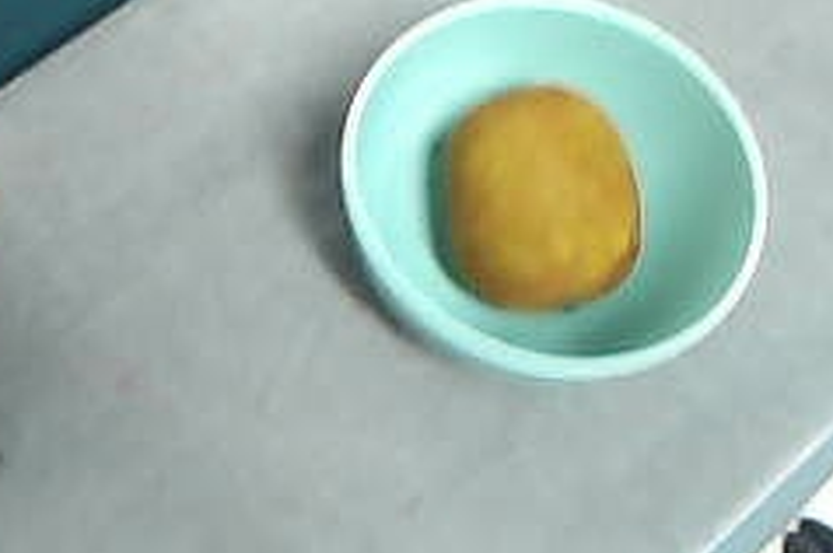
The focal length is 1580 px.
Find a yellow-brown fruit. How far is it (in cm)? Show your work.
Position in the image: (540, 194)
Edge pixels: (540, 85), (540, 309)
Size in pixels = 309 - 85 = 224 px
Real size ≈ 6.8 cm
Distance from the camera = focal length * real size / size in pixels = 1580 * 6.8 / 224 = 48.0 cm
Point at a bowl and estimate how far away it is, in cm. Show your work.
Position in the image: (372, 173)
Edge pixels: (341, 187), (764, 187)
Size in pixels = 764 - 341 = 423 px
Real size ≈ 12.5 cm
Distance from the camera = focal length * real size / size in pixels = 1580 * 12.5 / 423 = 46.7 cm
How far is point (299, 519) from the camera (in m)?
0.460
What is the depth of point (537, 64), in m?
0.510
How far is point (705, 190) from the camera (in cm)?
48.3
